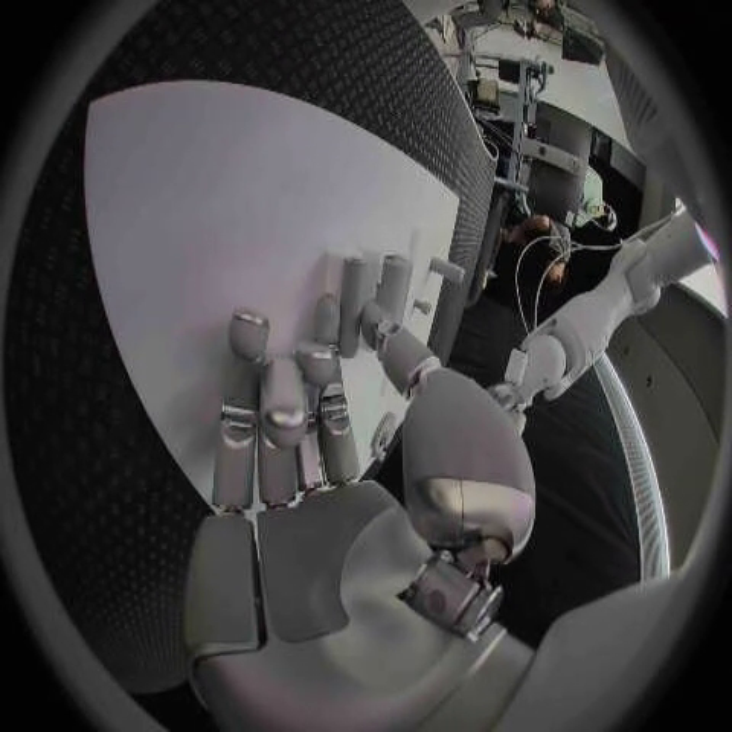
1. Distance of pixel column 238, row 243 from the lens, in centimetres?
About 7.5 centimetres from the camera.
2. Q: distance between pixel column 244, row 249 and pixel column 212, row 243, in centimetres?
It's about 1.5 centimetres.
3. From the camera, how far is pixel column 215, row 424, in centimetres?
9.6 centimetres.
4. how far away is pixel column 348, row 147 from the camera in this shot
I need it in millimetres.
It's about 96 millimetres away.
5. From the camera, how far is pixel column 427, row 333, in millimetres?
363 millimetres or so.
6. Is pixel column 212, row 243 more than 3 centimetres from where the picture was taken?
yes
